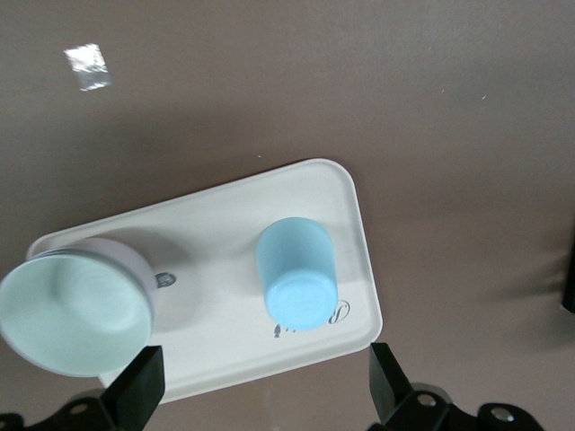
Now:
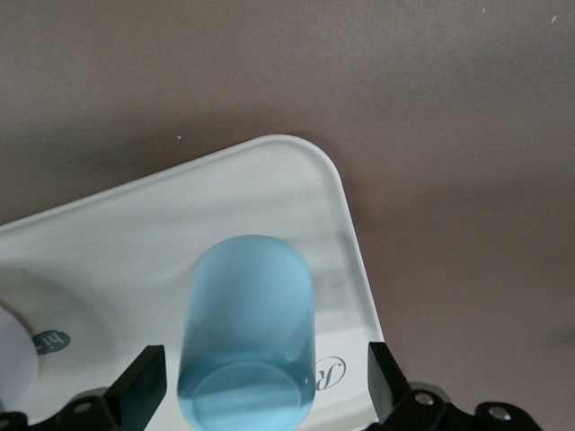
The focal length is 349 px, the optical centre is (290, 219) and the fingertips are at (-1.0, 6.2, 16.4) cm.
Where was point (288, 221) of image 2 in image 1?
[320, 210]
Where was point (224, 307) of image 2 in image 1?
[284, 252]
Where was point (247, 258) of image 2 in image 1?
[296, 228]
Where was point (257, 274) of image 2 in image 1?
[303, 238]
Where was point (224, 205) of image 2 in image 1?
[281, 198]
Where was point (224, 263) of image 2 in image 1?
[281, 231]
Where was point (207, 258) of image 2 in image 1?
[269, 229]
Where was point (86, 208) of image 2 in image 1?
[200, 197]
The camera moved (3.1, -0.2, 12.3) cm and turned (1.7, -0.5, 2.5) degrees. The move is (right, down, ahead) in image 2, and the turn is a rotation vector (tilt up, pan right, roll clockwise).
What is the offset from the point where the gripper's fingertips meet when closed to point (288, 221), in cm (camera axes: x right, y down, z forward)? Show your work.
In image 1: (320, 210)
Lens distortion: small
Corrected for the turn = (320, 210) rotated by (-1.7, 0.5, -2.5) degrees = (323, 219)
Disparity in x = 323 − 288 = 35 px
Pixels from centre = 323 − 290 = 33 px
Depth = (focal length × move right − pixels from centre × move ahead) / disparity = (349 × 3.1 − 33 × 12.3) / 35 = (1081.9 − 405.9) / 35 = 676 / 35 = 19.3 cm
Right of the camera = (x − centre x) × depth / focal length = (288 − 290) × 19.3 / 349 = -0.1 cm
Down from the camera = (y − centre y) × depth / focal length = (221 − 219) × 19.3 / 349 = 0.1 cm
Offset = (right, down, depth) − fingertips = (-0.1, 0.1, 19.3) − (-1.0, 6.2, 16.4) = (0.9, -6.1, 2.9) cm
Would closing now pinch that exact spot? no
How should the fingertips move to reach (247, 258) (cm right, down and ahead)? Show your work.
In image 1: (296, 228)
Lens distortion: small
Corrected for the turn = (296, 228) rotated by (-1.7, 0.5, -2.5) degrees = (300, 238)
Disparity in x = 300 − 247 = 53 px
Pixels from centre = 300 − 290 = 10 px
Depth = (focal length × move right − pixels from centre × move ahead) / disparity = (349 × 3.1 − 10 × 12.3) / 53 = (1081.9 − 123) / 53 = 958.9 / 53 = 18.1 cm
Right of the camera = (x − centre x) × depth / focal length = (247 − 290) × 18.1 / 349 = -2.2 cm
Down from the camera = (y − centre y) × depth / focal length = (258 − 219) × 18.1 / 349 = 2.0 cm
Offset = (right, down, depth) − fingertips = (-2.2, 2.0, 18.1) − (-1.0, 6.2, 16.4) = (-1.2, -4.2, 1.7) cm
Would closing now pinch that exact spot? no
